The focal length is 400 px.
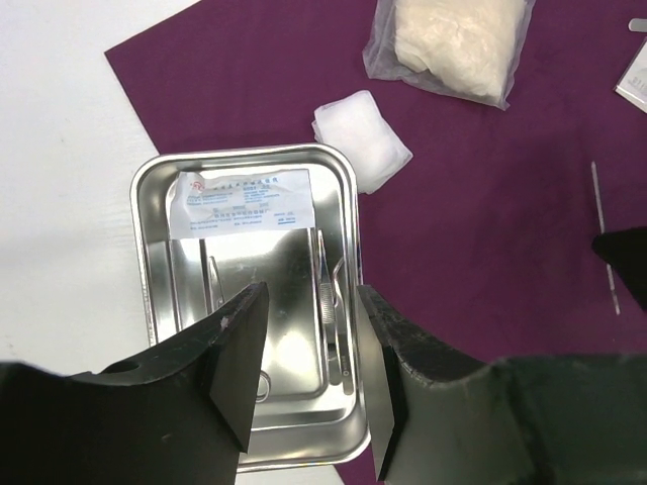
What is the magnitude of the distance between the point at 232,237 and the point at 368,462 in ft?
0.74

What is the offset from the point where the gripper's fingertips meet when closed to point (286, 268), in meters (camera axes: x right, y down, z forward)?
(-0.027, 0.000, 0.178)

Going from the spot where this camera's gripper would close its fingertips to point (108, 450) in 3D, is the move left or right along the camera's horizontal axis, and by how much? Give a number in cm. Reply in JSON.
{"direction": "left", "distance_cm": 2.0}

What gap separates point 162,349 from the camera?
0.282 feet

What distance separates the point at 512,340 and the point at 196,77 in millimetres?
342

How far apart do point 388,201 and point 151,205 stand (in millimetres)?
186

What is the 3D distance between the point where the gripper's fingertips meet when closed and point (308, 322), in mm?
189

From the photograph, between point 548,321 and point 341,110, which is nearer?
point 341,110

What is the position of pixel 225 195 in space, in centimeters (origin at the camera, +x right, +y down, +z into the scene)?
(-7.8, -4.1, 30.9)

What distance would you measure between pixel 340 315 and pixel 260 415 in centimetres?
11.0

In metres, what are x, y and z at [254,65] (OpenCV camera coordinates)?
(-0.057, -0.145, 0.312)

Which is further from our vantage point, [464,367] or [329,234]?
[329,234]

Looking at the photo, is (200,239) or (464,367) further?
(200,239)

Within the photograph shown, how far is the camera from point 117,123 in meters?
0.31

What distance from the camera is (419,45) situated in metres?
0.30

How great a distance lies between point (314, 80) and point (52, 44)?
20.6 centimetres

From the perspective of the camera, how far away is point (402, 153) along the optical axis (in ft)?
1.02

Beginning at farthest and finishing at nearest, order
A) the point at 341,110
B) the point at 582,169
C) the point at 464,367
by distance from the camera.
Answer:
1. the point at 582,169
2. the point at 341,110
3. the point at 464,367

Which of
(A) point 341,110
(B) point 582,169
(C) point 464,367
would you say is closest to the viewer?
(C) point 464,367

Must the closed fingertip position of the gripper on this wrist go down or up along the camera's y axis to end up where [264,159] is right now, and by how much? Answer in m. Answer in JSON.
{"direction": "up", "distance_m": 0.083}

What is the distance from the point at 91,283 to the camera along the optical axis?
12.74 inches

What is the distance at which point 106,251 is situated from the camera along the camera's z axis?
1.056 ft

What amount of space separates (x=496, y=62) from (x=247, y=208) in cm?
22.2

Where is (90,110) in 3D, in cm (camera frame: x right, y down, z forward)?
(-18.7, -10.9, 31.1)

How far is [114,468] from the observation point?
0.159ft

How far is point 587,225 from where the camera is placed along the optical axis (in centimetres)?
33.5

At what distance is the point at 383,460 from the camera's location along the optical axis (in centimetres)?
8.2
